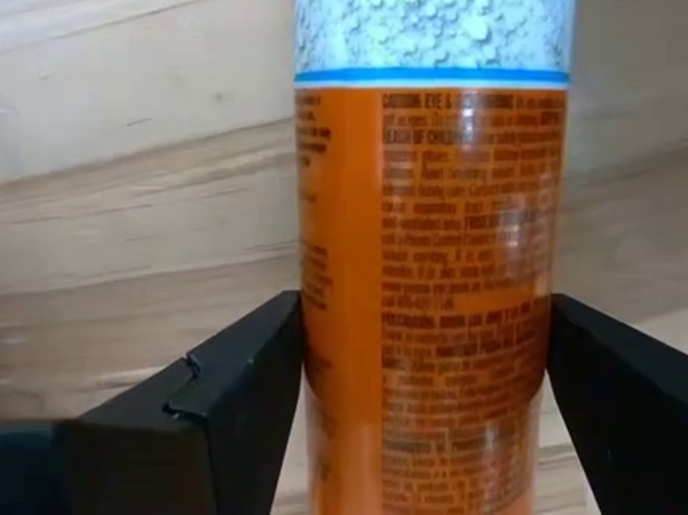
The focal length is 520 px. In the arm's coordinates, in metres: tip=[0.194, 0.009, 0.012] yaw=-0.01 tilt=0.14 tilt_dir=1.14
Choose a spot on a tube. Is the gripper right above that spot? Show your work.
Tube: at (433, 337)
Spot straight below the gripper: (435, 321)
Offset right in the image ≈ -0.004 m
Offset up in the image ≈ 0.008 m, after correcting for the viewing angle (in raw pixels, the point is below the landing spot)
Image right, in the arm's axes = (cos(yaw), sin(yaw)) = (cos(-0.01), sin(-0.01)) = (1.000, -0.010)
Image up, in the arm's axes = (-sin(yaw), cos(yaw)) = (0.010, 1.000)
Move = offset right * image right + offset up * image up = -0.004 * (1.000, -0.010) + 0.008 * (0.010, 1.000) = (-0.004, 0.008) m
New position = tip + move = (0.194, 0.009) + (-0.004, 0.008) = (0.190, 0.017) m
Distance to move = sqrt((-0.004)^2 + 0.008^2) = 0.009 m
Lined up (within 0.02 m)? 0.009 < 0.02, so yes
